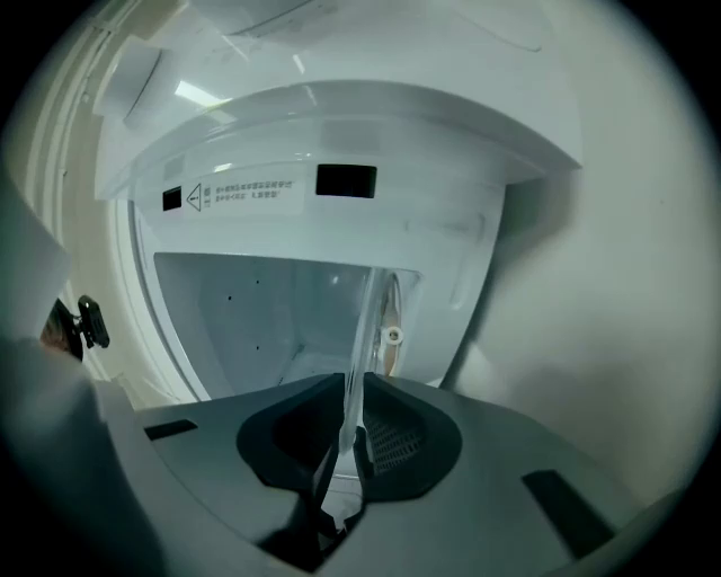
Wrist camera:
I need to know: is the warning label at (243, 194) over 0.1 meters from the camera? (Y/N)
Answer: N.
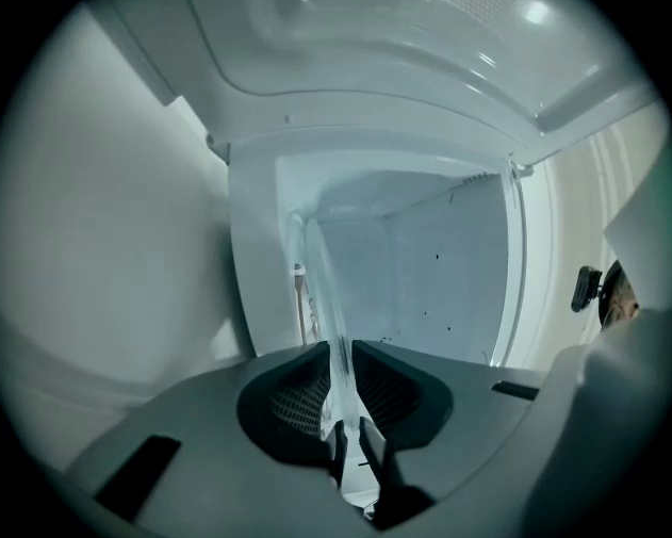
I need to know: is the spot at pixel (212, 217) over 0.2 meters from the camera? (Y/N)
Answer: N.
